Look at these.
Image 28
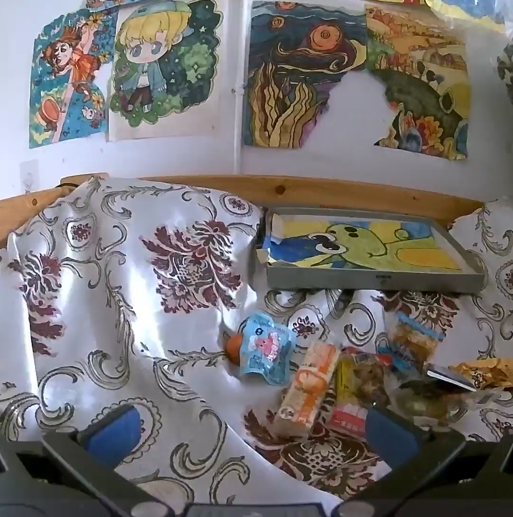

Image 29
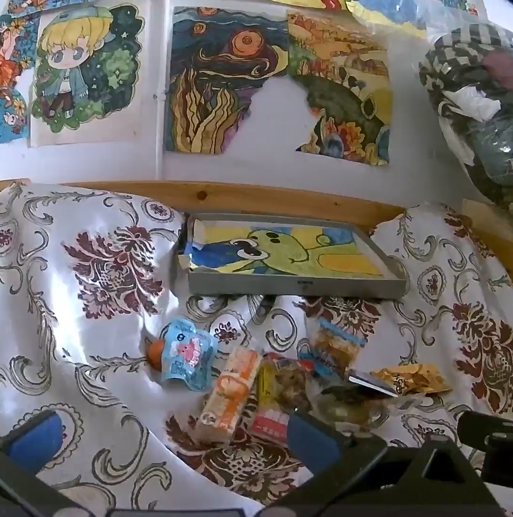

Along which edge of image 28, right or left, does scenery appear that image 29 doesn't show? left
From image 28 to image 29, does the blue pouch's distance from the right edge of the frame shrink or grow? grow
